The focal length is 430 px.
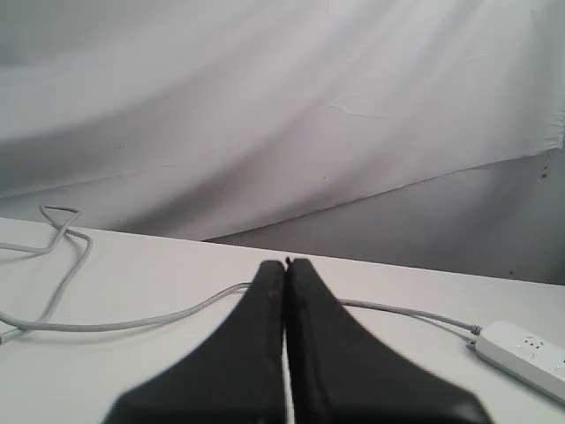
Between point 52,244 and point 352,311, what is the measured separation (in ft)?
1.316

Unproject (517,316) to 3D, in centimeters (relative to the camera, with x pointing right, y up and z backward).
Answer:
(32.7, -17.2, -60.8)

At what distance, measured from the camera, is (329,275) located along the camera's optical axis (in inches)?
25.02

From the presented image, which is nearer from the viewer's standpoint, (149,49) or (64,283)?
(64,283)

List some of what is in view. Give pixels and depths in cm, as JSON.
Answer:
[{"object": "strip", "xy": [527, 352], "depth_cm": 47.0}]

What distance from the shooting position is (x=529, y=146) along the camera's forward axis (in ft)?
2.686

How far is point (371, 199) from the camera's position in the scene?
0.851 m

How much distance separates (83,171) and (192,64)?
0.253m

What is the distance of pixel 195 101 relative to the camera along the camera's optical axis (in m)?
0.715

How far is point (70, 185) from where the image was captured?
728mm

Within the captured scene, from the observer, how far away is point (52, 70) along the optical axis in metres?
0.673

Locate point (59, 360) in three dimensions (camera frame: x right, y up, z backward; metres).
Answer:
(-0.196, -0.149, -0.389)

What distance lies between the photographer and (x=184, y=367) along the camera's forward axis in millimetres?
66

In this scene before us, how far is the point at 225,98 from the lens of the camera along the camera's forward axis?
0.722m

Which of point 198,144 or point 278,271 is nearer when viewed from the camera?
point 278,271

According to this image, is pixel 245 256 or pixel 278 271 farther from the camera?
pixel 245 256

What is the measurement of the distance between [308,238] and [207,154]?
27.2 centimetres

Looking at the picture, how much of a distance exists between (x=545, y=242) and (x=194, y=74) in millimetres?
754
